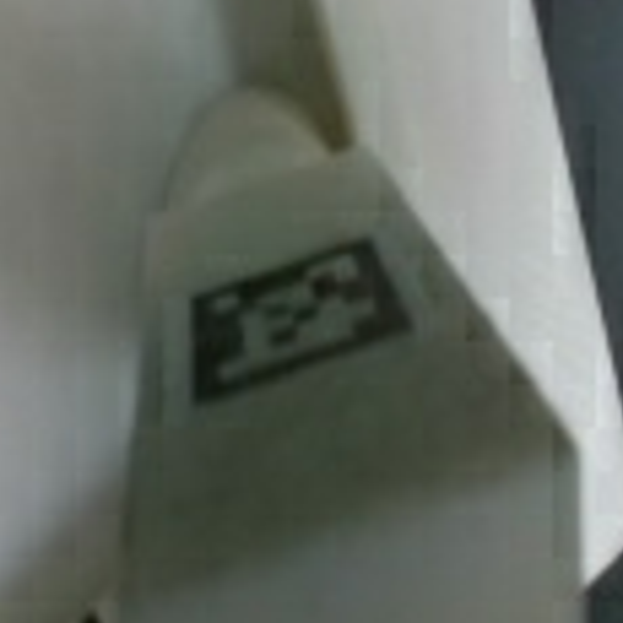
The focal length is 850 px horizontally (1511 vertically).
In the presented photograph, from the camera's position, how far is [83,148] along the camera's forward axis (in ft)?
0.459

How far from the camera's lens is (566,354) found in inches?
5.22

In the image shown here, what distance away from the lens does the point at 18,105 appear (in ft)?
0.450

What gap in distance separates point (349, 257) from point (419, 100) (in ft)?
0.130

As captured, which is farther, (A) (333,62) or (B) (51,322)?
(B) (51,322)

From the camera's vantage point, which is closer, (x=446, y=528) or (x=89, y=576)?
(x=446, y=528)

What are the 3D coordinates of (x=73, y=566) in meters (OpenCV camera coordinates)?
(-0.043, 0.026, 0.153)

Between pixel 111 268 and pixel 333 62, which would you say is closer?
pixel 333 62

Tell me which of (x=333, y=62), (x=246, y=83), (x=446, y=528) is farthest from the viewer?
(x=246, y=83)

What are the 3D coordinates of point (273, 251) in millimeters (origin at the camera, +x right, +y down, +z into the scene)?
(-4, -4, 92)

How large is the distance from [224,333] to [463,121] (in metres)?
0.055

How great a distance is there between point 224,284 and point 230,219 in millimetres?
14

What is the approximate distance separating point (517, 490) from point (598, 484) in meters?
0.084

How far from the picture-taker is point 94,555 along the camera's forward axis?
0.501 ft

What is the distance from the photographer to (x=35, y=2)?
0.442ft

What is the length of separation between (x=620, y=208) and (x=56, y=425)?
0.104m

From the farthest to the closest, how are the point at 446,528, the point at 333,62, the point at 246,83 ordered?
the point at 246,83 > the point at 333,62 > the point at 446,528

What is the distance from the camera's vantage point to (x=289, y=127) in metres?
0.130

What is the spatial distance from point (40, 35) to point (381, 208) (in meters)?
0.069

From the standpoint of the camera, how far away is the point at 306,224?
0.313 ft

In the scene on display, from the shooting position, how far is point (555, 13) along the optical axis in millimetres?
152

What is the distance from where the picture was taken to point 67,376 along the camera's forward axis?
146mm

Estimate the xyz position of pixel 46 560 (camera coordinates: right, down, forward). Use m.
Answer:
(-0.047, 0.025, 0.152)
